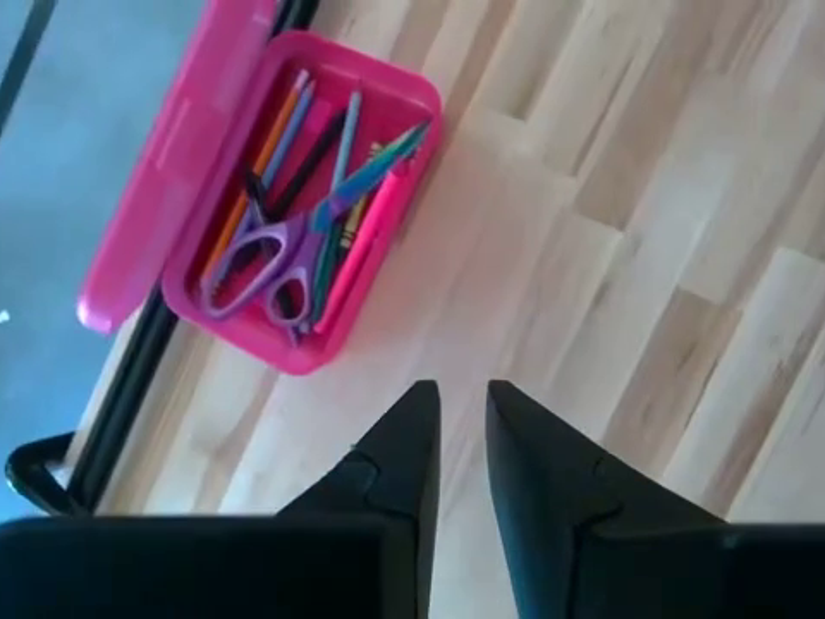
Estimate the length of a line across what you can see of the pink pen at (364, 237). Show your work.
Actual size ≈ 12.4 cm
Endpoints: (321, 332), (394, 173)
Apparent size = √((394 − 321)² + (332 − 173)²) = 175 px
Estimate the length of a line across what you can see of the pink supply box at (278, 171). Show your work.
Actual size ≈ 22.6 cm
Endpoints: (207, 331), (336, 44)
Apparent size = √((336 − 207)² + (331 − 44)²) = 315 px
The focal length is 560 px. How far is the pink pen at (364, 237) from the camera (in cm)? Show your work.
Distance from the camera = focal length × actual size / apparent size = 560 × 12.4 / 175 = 39.7 cm
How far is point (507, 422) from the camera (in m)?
0.09
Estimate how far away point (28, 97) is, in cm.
149.5
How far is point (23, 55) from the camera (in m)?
1.50
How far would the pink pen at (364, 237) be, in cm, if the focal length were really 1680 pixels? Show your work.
Distance from the camera = focal length × actual size / apparent size = 1680 × 12.4 / 175 = 119.0 cm
